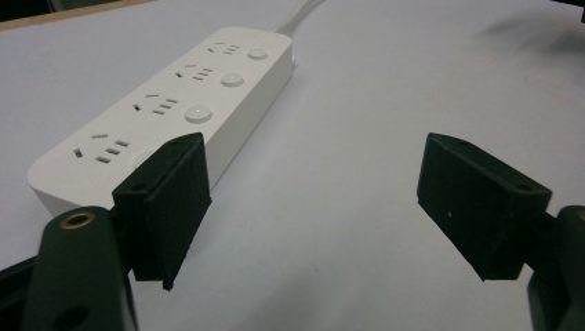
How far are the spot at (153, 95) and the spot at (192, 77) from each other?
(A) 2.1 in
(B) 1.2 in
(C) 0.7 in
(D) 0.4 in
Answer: (B)
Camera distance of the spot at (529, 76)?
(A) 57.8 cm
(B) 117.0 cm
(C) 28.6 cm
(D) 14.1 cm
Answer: (C)
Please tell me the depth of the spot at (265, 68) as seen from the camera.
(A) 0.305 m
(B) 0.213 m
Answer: (B)
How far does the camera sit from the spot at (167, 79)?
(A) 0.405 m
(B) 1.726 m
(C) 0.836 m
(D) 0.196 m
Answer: (D)
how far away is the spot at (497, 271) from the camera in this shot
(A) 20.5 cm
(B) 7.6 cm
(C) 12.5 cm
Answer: (B)
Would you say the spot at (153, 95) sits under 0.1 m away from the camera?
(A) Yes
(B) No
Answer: (B)
